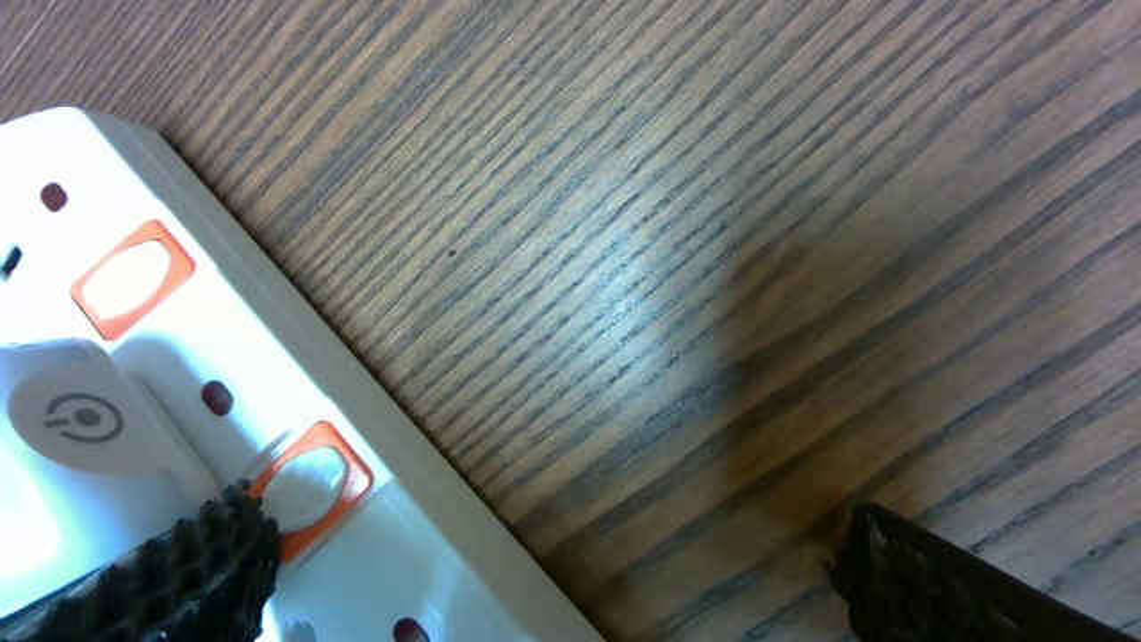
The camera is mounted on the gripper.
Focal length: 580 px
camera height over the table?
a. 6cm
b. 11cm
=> b.
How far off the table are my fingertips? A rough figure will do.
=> 2cm.
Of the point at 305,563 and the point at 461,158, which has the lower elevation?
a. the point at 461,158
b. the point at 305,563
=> a.
